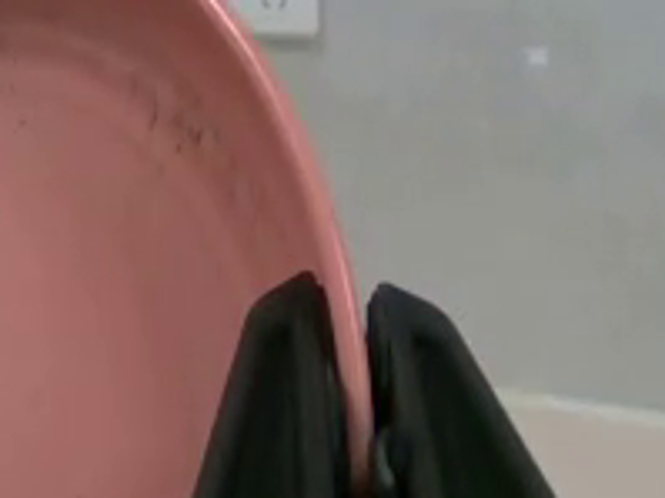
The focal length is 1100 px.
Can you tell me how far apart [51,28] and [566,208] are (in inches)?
24.87

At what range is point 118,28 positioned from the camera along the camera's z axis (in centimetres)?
14.9

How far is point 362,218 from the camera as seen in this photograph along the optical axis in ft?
2.647

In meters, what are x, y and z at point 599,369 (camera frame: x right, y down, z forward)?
(0.193, 0.090, 0.798)

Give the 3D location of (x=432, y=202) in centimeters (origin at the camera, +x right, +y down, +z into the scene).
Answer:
(6.8, -3.1, 78.2)

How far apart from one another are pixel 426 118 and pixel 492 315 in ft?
0.512

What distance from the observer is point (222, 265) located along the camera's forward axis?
139 mm

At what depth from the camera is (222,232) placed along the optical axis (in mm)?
139

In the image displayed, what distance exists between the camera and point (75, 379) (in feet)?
0.493

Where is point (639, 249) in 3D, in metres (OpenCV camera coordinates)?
(0.207, 0.002, 0.751)

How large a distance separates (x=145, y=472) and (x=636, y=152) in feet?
2.073

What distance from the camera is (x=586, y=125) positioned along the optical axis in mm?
728

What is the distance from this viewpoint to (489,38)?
28.51 inches

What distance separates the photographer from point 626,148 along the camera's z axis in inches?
28.63

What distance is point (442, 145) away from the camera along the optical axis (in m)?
0.762
